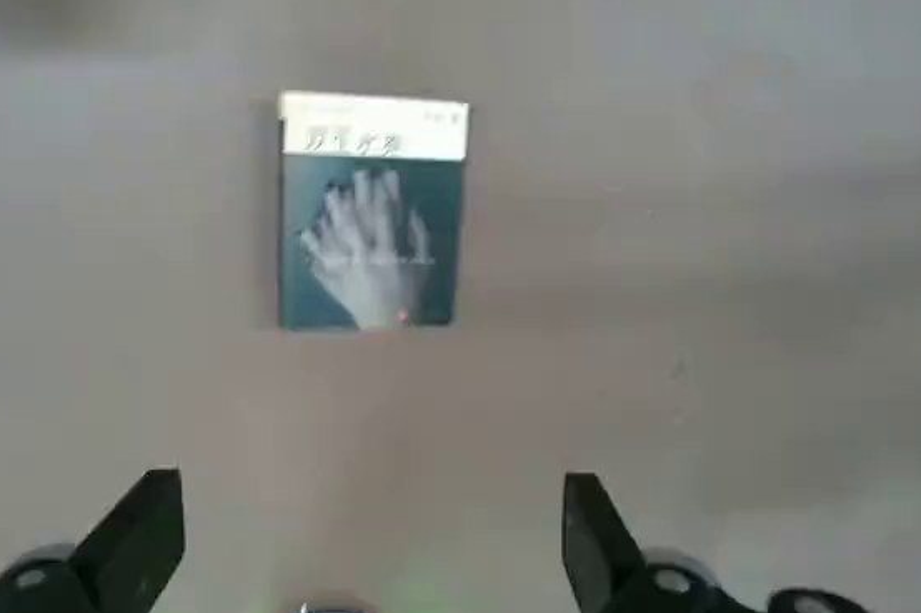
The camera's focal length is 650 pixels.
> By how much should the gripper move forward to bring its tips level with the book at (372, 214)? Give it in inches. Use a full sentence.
Depth-wise, along the approach, the book at (372, 214) lies in front of the fingers by 17.3 in.
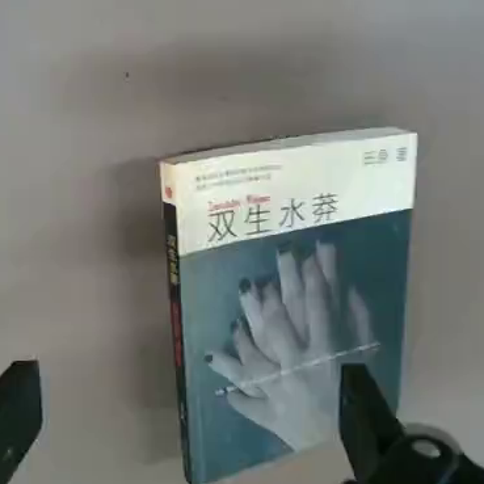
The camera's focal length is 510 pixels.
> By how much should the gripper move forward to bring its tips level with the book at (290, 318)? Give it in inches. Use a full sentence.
Depth-wise, along the approach, the book at (290, 318) lies in front of the fingers by 6.3 in.
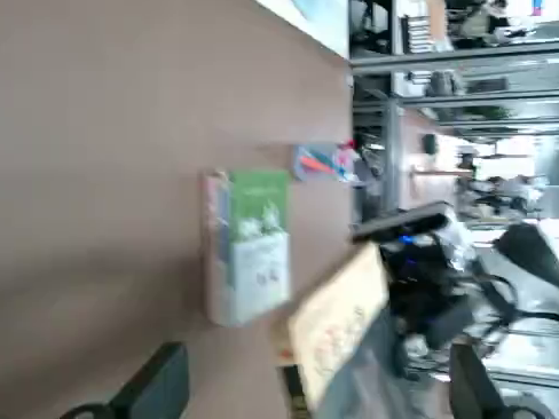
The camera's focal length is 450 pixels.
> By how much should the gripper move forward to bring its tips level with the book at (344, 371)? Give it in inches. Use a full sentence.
Depth-wise, along the approach, the book at (344, 371) lies in front of the fingers by 5.3 in.
